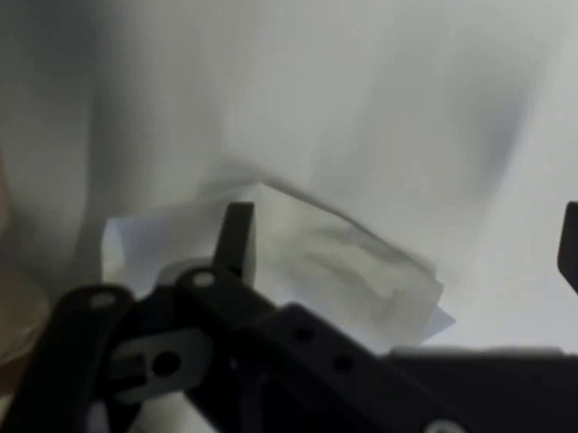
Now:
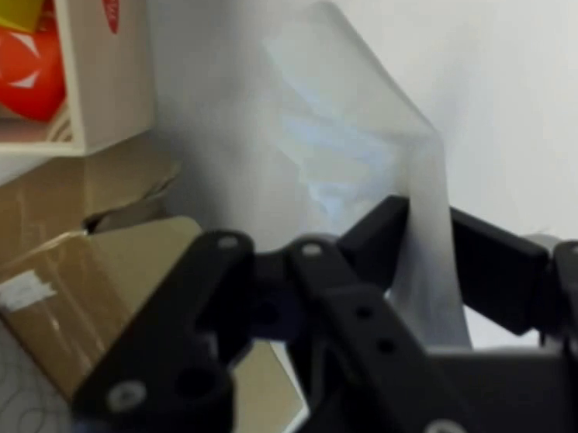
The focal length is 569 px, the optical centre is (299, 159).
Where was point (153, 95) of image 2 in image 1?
[2, 188]
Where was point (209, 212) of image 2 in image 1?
hidden
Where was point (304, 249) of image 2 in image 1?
on the gripper
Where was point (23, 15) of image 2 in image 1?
out of view
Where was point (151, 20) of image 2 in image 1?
out of view
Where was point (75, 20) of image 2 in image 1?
out of view
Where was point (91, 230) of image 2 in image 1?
out of view
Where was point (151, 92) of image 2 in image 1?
out of view
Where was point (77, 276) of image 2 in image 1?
out of view
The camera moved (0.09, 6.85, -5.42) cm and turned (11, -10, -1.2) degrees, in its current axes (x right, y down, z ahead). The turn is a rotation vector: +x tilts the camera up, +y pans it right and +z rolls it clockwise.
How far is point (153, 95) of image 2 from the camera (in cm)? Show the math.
In image 1: (2, 188)
Lens distortion: small
With the camera's turn undone = (2, 188) rotated by (-11, 10, 1.2) degrees = (112, 289)
Parallax in y = 289 - 95 = 194 px
Pixels from centre = 289 - 159 = 130 px
Depth = (focal length × move down - pixels from centre × move ahead) / parallax = (569 × 6.85 - 130 × (-5.42)) / 194 = (3897.65 - (-704.6)) / 194 = 4602.25 / 194 = 23.7 cm
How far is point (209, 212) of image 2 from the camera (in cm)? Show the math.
In image 1: hidden, so can't triangulate
Estimated depth ≈ 24.7 cm
